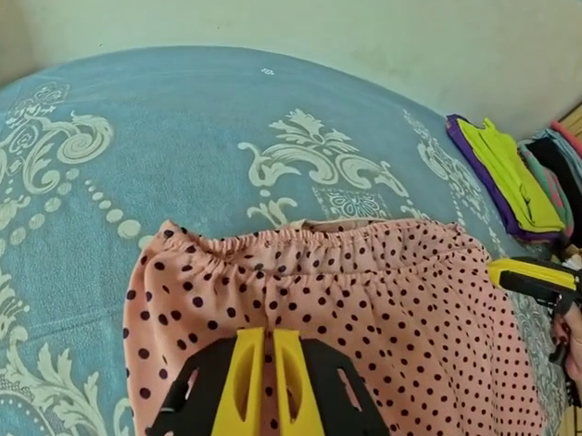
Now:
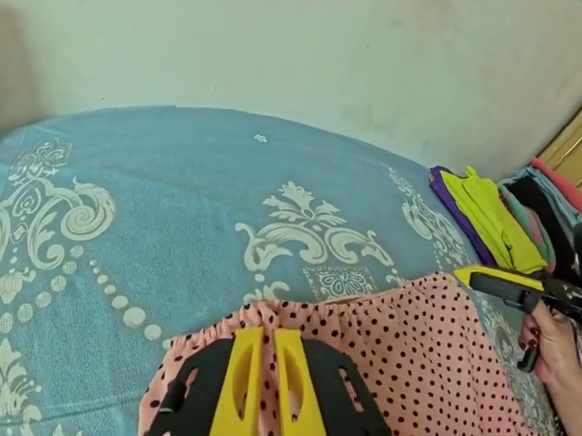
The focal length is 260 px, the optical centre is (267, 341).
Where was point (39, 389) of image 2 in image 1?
[27, 308]
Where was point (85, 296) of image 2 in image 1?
[79, 213]
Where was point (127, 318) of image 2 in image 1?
[121, 231]
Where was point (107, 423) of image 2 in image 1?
[95, 338]
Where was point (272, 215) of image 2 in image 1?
[278, 136]
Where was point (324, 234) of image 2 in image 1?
[335, 159]
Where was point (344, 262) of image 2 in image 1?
[356, 186]
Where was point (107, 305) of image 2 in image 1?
[102, 220]
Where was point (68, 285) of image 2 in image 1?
[62, 205]
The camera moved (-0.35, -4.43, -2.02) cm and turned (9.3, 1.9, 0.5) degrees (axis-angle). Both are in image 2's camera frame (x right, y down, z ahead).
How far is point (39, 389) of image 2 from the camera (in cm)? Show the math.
Same point in image 1: (27, 308)
Lens distortion: too large to triangulate
Depth by eye ≈ 18.3 cm
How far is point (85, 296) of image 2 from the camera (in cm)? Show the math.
Same point in image 1: (79, 213)
Lens distortion: too large to triangulate
Depth by eye ≈ 23.0 cm
